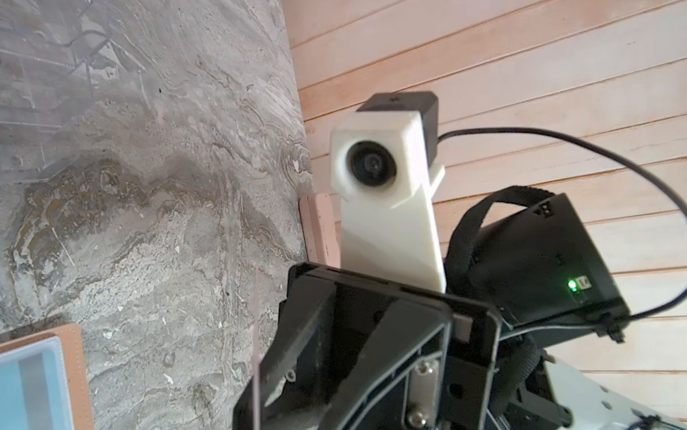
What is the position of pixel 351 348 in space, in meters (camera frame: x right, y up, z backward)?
(0.002, -0.060, -0.190)

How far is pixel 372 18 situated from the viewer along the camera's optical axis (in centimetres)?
69.4

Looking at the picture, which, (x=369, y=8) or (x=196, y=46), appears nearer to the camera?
(x=196, y=46)

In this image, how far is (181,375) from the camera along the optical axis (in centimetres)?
29.3

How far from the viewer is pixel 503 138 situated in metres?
0.684

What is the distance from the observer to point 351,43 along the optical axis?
2.317ft

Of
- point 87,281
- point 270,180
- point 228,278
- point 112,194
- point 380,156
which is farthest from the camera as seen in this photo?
point 270,180

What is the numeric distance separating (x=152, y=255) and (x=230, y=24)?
30.9cm

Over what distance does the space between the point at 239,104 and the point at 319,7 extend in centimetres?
34.0

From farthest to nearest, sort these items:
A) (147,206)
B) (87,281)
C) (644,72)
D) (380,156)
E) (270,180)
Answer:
1. (644,72)
2. (270,180)
3. (147,206)
4. (87,281)
5. (380,156)

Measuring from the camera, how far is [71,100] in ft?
0.763

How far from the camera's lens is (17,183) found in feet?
0.622

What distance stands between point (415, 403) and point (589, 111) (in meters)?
0.615

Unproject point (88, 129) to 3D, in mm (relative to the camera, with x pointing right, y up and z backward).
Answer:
(-178, 57, -243)

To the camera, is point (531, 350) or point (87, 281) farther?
point (531, 350)

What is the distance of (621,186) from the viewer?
66.2 centimetres

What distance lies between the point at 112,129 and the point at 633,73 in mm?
677

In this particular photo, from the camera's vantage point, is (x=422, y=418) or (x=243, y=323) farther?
(x=243, y=323)

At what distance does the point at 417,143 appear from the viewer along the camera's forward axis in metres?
0.161

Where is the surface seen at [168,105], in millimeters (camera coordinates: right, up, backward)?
(-159, 93, -331)

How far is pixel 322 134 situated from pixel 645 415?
22.04 inches

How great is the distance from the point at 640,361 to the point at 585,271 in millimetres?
586

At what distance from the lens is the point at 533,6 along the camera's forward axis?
2.131 ft
